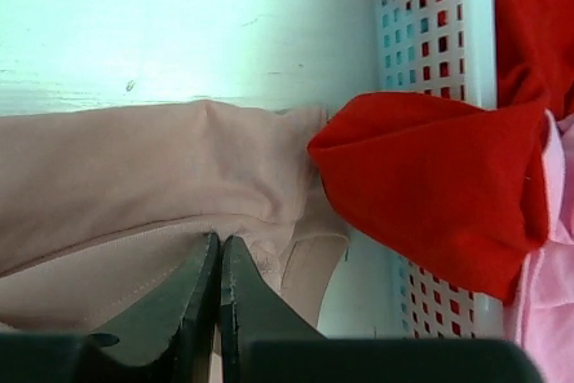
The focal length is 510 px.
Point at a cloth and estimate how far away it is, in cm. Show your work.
Pixel: (436, 176)
Edge pixels: (324, 187), (545, 204)
Span in pixels = √((545 - 324)² + (204 - 187)²) = 222 px
True span ≈ 8.4 cm
Depth = focal length × true span / span in pixels = 510 × 8.4 / 222 = 19.3 cm
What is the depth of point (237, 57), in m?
0.255
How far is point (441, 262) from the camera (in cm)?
18.7
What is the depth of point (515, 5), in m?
0.190
